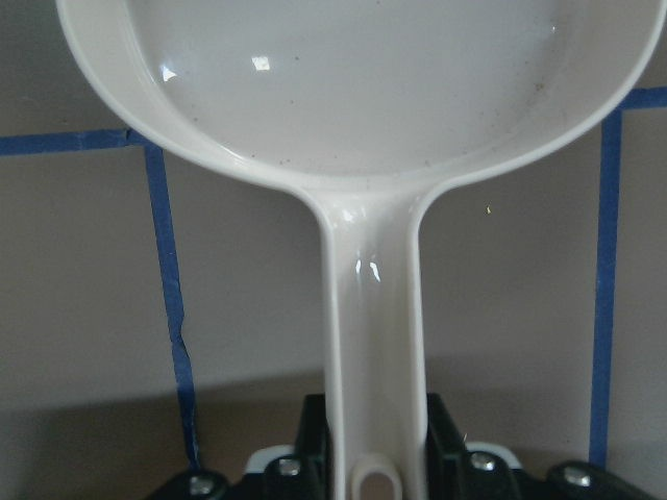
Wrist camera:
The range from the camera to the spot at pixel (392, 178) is 17.2 cm.
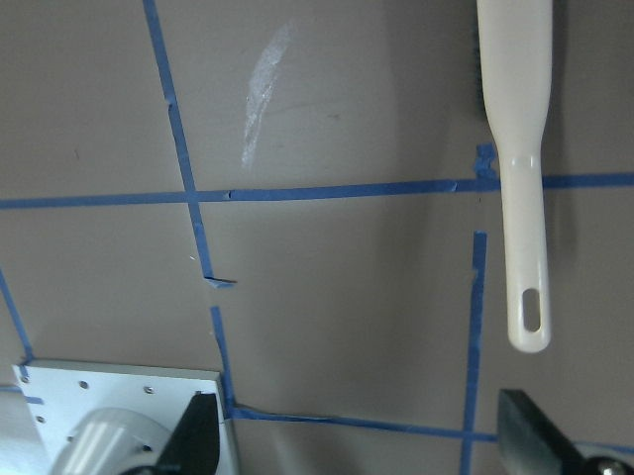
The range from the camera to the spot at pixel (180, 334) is 46.6 cm.
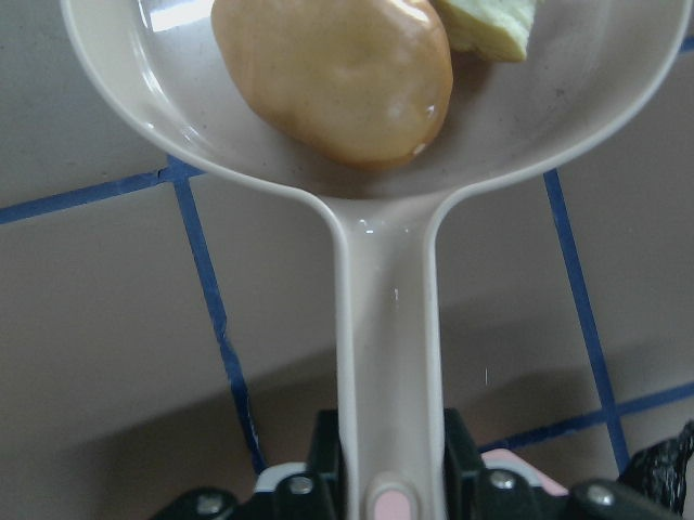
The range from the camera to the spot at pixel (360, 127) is 18.9 cm.
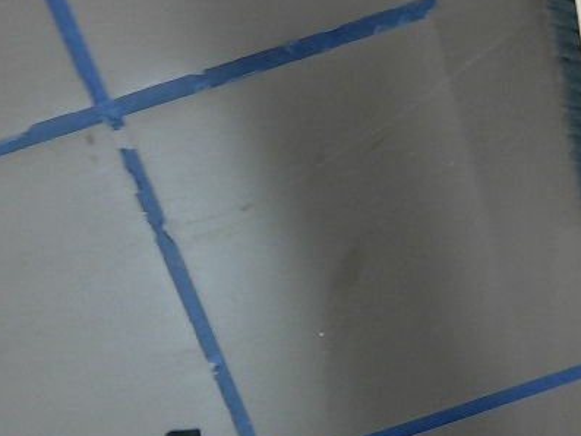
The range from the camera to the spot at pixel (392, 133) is 37.1 cm.
